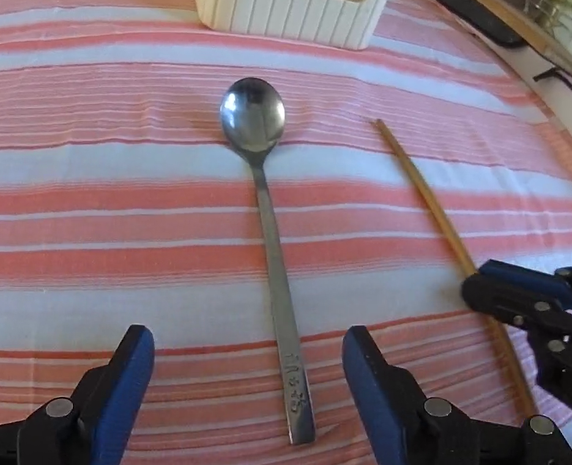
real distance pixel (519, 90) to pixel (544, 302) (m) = 0.371
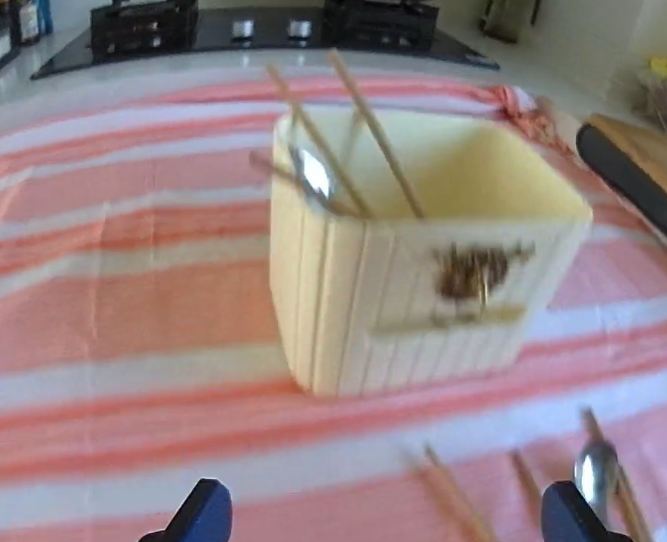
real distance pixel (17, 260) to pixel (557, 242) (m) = 0.398
